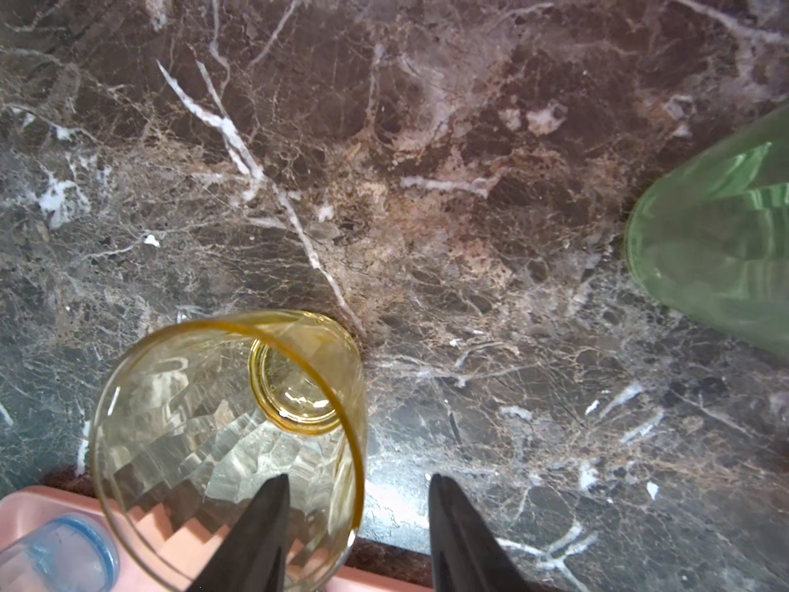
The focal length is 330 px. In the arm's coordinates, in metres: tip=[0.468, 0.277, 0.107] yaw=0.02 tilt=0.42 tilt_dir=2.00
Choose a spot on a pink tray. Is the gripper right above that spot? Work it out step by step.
Pink tray: pixel (33, 506)
Going straight down, the gripper lands at: (352, 497)
Error right in the image ≈ -0.226 m
Error up in the image ≈ -0.081 m
Image right, in the arm's axes = (cos(yaw), sin(yaw)) = (cos(0.02), sin(0.02)) = (1.000, 0.020)
Image up, in the arm's axes = (-sin(yaw), cos(yaw)) = (-0.020, 1.000)
Move = error right × image right + error up × image up = -0.226 × (1.000, 0.020) + (-0.081) × (-0.020, 1.000) = (-0.224, -0.086) m
Goal = tip + move = (0.468, 0.277) + (-0.224, -0.086) = (0.244, 0.191) m
Length of the move = √((-0.224)² + (-0.086)²) = 0.240 m
Lined up (within 0.02 m)? 0.240 ≥ 0.02, so no
